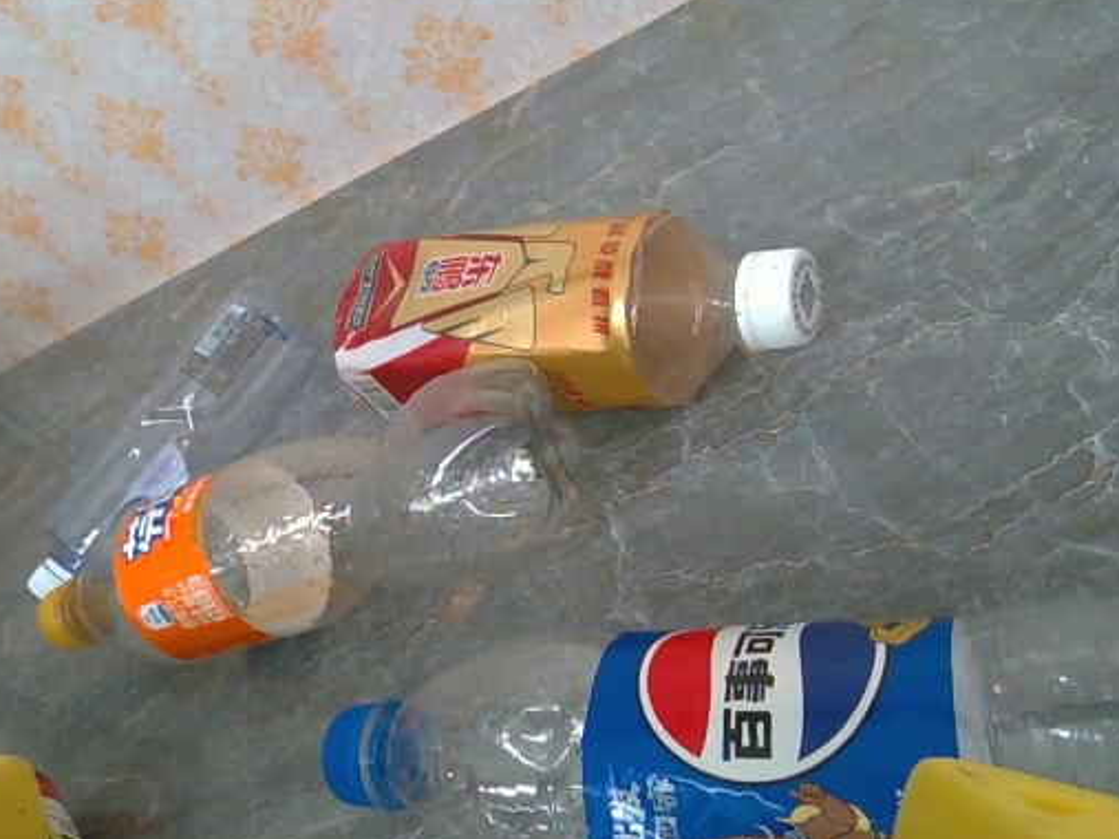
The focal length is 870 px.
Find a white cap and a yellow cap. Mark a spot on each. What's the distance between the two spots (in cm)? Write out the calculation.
White cap: at (775, 281), depth ~ 25.3 cm
Yellow cap: at (58, 612), depth ~ 37.5 cm
Gap in the image plane ~ 29.4 cm
Depth gap = 37.5 - 25.3 = 12.2 cm
Straight-line distance = sqrt(gap in the image plane**2 + depth gap**2) = sqrt(29.4**2 + 12.2**2) = 31.8 cm
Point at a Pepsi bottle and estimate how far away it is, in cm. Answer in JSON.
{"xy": [707, 769], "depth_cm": 17.6}
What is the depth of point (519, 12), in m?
0.486
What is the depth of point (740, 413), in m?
0.292
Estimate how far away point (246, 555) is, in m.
0.300
